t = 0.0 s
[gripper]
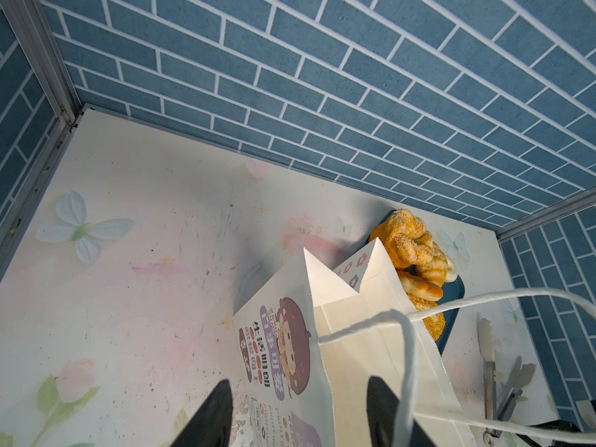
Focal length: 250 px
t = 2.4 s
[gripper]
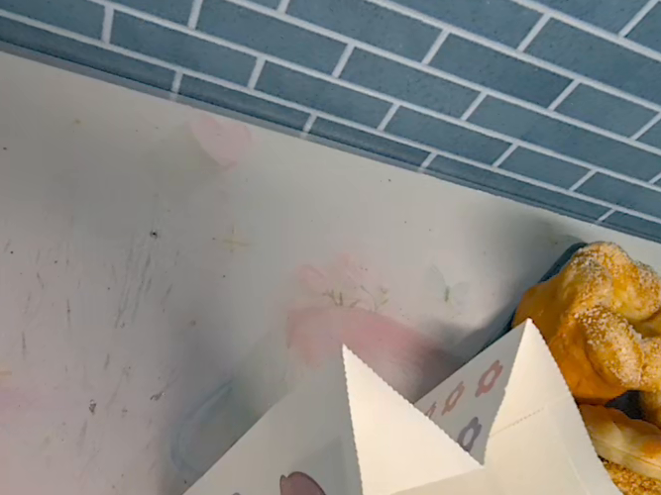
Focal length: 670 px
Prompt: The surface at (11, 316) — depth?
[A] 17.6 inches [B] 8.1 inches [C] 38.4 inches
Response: [A]

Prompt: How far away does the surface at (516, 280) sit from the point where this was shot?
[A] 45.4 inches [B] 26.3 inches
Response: [B]

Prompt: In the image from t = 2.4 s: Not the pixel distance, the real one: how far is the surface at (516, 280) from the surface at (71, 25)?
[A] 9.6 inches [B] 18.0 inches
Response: [B]

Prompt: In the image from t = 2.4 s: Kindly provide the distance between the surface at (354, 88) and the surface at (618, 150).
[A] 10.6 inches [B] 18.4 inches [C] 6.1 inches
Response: [A]

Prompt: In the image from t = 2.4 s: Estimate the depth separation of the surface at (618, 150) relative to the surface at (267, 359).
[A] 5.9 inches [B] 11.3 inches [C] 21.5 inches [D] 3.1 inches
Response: [A]

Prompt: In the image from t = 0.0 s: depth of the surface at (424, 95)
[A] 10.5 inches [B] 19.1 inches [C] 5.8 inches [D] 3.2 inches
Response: [B]

